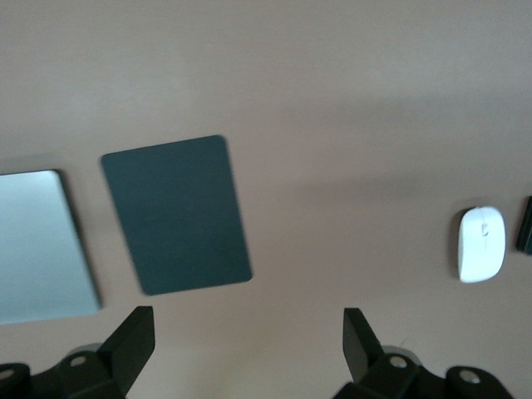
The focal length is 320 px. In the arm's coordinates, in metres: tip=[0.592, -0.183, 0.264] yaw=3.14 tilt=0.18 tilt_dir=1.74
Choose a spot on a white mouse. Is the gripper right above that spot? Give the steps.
White mouse: at (483, 234)
Going straight down, the gripper lands at: (254, 196)
Gap right in the picture ≈ 0.305 m
Gap up in the picture ≈ -0.058 m
Picture right, in the arm's axes = (cos(yaw), sin(yaw)) = (cos(3.14), sin(3.14)) = (-1.000, 0.002)
Picture up, in the arm's axes = (-sin(yaw), cos(yaw)) = (-0.002, -1.000)
Move = gap right × picture right + gap up × picture up = 0.305 × (-1.000, 0.002) + (-0.058) × (-0.002, -1.000) = (-0.305, 0.059) m
New position = tip + move = (0.592, -0.183) + (-0.305, 0.059) = (0.287, -0.124) m
Length of the move = √((-0.305)² + 0.059²) = 0.311 m
Lined up (within 0.02 m)? 0.311 ≥ 0.02, so no
